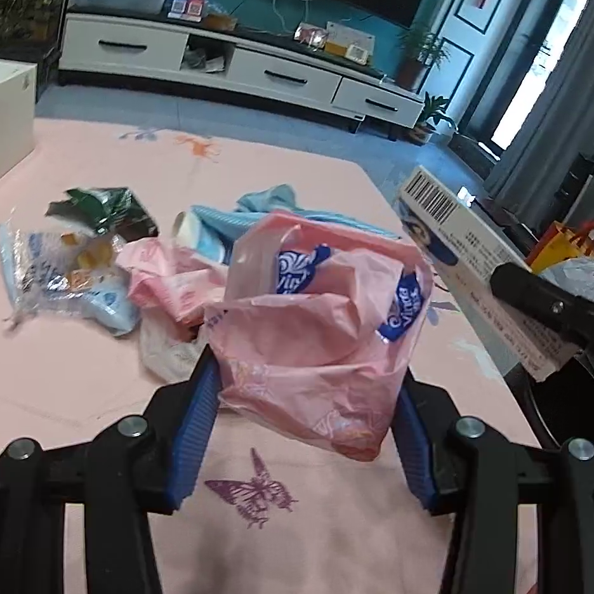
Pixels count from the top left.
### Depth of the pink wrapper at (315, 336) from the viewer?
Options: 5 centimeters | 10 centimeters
10 centimeters

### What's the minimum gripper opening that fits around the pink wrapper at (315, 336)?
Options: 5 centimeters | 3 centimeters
5 centimeters

